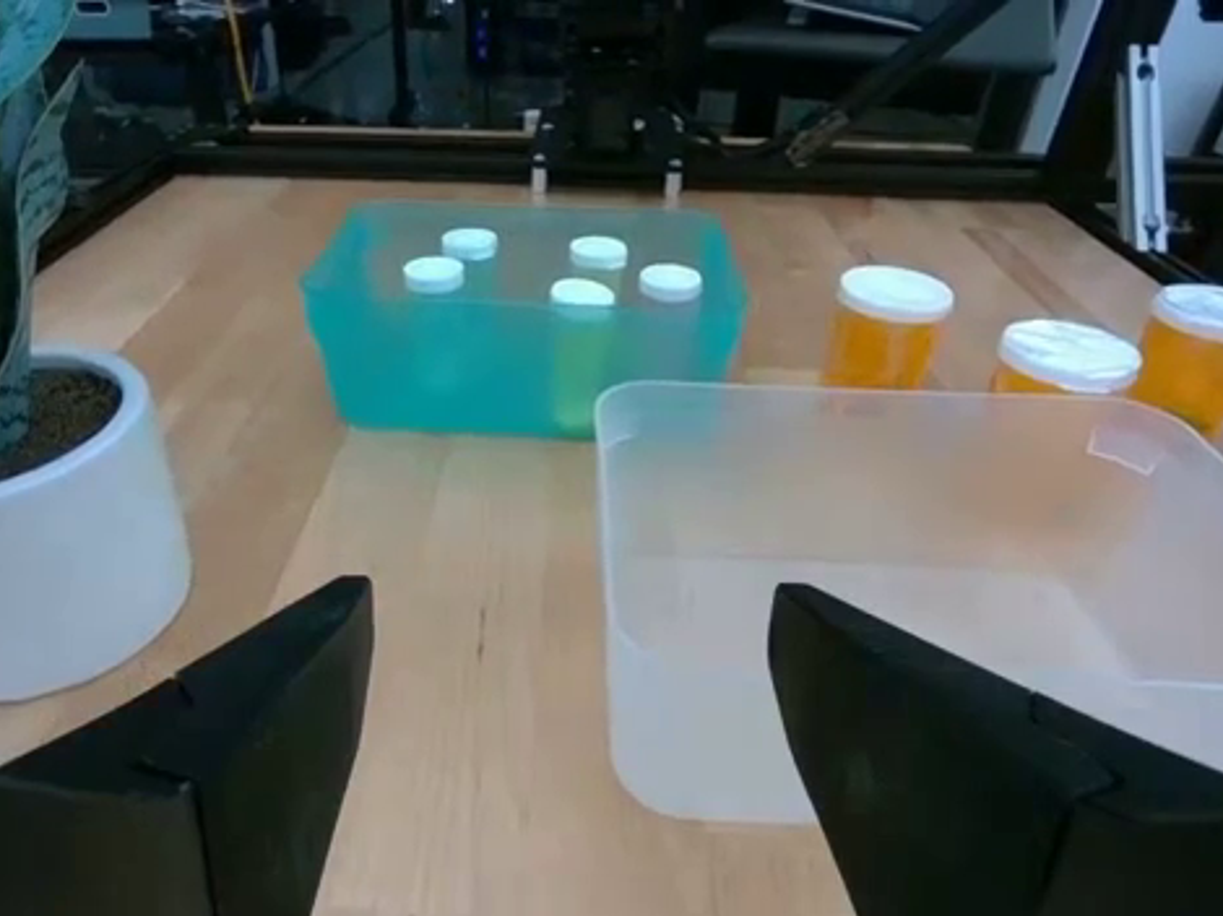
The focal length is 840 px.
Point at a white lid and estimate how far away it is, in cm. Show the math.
Pixel: (893, 295)
Opposite edges: (842, 285), (952, 304)
Size in the image = √((952 - 842)² + (304 - 285)²) = 112 px
True size ≈ 4.6 cm
Depth = focal length · true size / size in the image = 840 · 4.6 / 112 = 34.5 cm
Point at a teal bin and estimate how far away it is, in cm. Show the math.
Pixel: (472, 360)
Opposite edges: (307, 314), (739, 326)
Size in the image = √((739 - 307)² + (326 - 314)²) = 432 px
True size ≈ 18.2 cm
Depth = focal length · true size / size in the image = 840 · 18.2 / 432 = 35.4 cm
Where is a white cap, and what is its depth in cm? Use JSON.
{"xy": [1216, 313], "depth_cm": 34.0}
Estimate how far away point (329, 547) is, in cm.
32.7
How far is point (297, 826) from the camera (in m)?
0.081
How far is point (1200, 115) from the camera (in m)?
2.802
